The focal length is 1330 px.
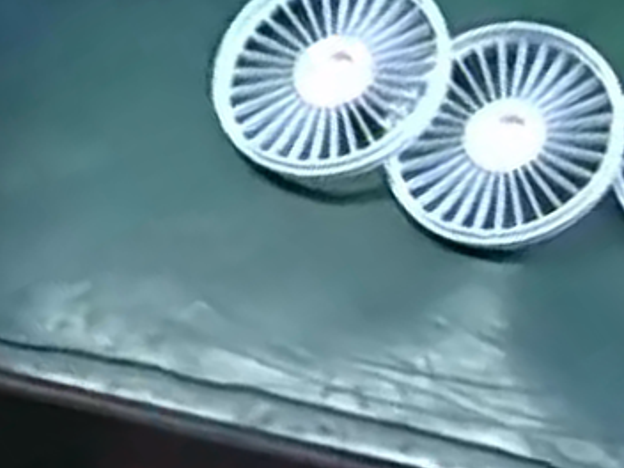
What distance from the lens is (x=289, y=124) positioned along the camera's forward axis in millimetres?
504

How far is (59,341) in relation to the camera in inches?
19.31

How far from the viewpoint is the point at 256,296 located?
0.485m

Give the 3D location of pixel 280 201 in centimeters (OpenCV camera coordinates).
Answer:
(-1.1, -1.2, 49.5)

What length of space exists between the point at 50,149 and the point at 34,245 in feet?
0.125

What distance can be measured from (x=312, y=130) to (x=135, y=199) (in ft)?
0.228

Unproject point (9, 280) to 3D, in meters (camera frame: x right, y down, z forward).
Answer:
(-0.107, 0.018, 0.503)

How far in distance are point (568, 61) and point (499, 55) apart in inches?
1.07

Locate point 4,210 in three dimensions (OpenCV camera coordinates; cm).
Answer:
(-11.1, -0.8, 51.3)

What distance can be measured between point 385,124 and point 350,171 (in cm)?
2.2

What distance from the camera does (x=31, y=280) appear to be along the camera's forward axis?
502 millimetres

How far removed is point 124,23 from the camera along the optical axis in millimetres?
541

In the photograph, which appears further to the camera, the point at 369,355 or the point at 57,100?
the point at 57,100

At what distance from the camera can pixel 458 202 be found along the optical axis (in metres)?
0.482

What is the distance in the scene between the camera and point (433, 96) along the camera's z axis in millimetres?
491

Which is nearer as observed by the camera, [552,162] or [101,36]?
[552,162]

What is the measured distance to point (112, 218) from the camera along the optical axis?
0.505 metres

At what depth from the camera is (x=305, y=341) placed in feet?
1.563

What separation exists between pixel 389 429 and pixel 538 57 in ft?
0.497

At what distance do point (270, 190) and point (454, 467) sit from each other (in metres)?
0.123

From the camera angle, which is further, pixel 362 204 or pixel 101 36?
pixel 101 36
